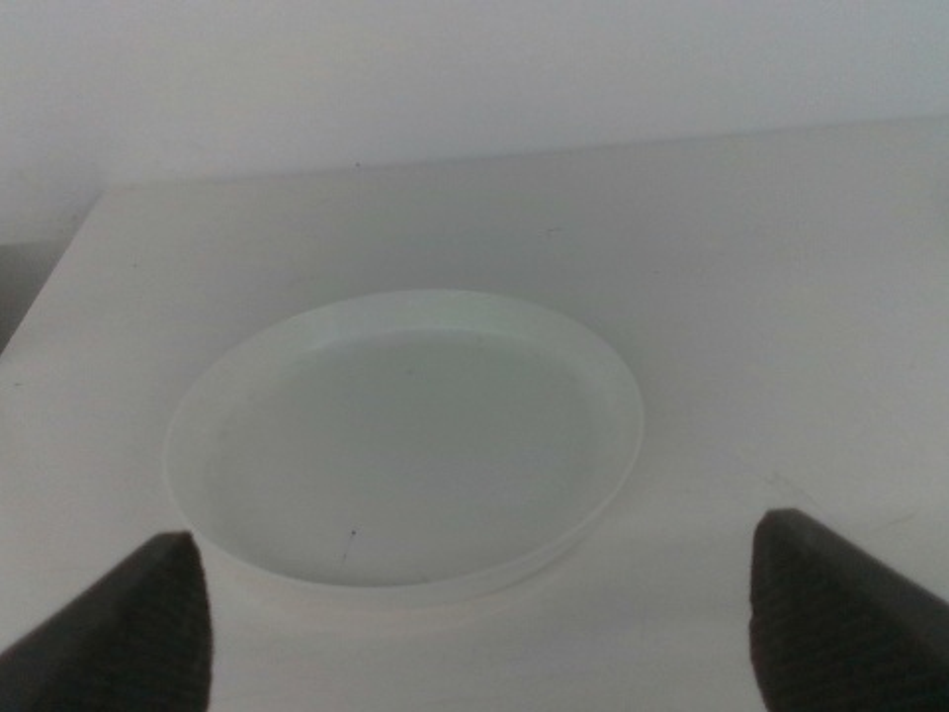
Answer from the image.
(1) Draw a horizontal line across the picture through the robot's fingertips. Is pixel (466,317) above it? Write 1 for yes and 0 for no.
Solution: 1
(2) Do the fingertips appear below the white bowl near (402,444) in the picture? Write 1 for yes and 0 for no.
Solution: 1
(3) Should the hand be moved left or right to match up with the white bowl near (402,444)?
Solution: Left
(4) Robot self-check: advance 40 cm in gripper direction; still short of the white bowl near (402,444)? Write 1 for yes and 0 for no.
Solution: 0
